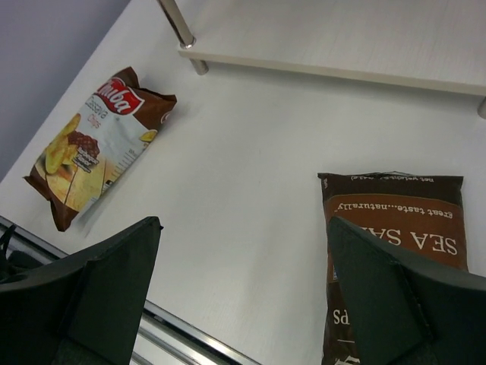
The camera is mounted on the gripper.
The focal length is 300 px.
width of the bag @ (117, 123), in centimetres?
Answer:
approx. 12.4 cm
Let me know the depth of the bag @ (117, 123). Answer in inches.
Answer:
approx. 18.4 in
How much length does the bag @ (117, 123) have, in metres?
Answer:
approx. 0.237 m
